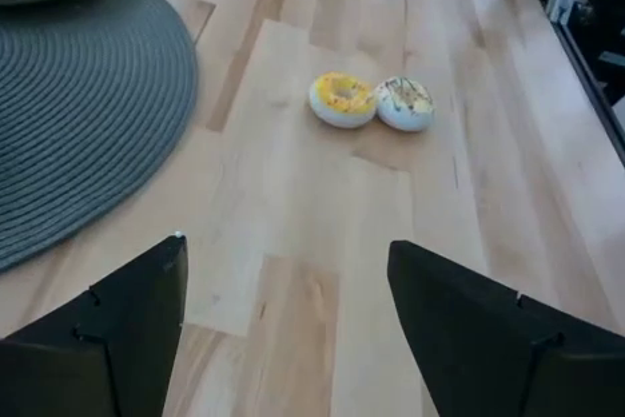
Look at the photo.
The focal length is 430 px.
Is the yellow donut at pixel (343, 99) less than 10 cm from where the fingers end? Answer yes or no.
no
